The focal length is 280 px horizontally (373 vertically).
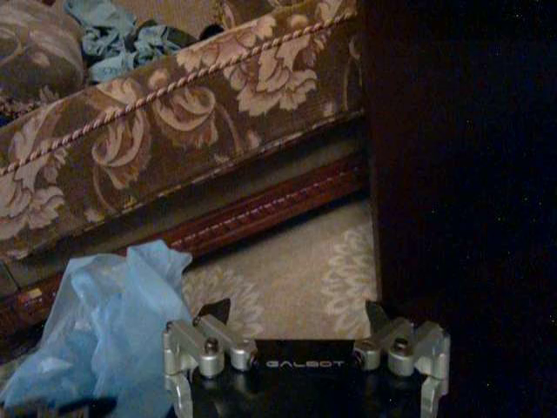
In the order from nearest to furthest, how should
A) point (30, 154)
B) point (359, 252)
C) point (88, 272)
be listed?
1. point (88, 272)
2. point (30, 154)
3. point (359, 252)

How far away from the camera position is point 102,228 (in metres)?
0.75

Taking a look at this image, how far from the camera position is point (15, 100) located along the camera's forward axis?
0.69 metres

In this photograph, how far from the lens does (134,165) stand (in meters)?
0.63

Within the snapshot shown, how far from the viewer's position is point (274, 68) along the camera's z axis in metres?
0.63

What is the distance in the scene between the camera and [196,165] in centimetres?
65.3

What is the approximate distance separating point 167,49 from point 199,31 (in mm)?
233

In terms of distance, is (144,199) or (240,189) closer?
(144,199)

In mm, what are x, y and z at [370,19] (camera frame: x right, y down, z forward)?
(119, -194, 374)

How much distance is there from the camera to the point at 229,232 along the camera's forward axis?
2.682ft

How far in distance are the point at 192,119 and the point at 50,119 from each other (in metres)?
0.31

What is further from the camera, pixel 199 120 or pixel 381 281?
pixel 199 120

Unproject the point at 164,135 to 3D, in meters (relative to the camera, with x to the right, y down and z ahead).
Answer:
(-0.259, -0.132, 0.629)

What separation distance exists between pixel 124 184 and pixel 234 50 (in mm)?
337

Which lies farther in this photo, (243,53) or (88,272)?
(243,53)

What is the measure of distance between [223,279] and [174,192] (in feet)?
0.89

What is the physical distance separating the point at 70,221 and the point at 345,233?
71.6 centimetres

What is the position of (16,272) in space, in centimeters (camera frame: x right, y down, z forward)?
(-71.2, 11.6, 75.6)

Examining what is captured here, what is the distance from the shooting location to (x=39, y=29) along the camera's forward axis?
0.84 m

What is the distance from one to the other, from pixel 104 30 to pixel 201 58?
869 mm

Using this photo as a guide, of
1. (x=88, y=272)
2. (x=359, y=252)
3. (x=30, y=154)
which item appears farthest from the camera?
(x=359, y=252)

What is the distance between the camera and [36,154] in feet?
1.99

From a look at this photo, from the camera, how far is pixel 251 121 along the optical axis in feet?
2.12
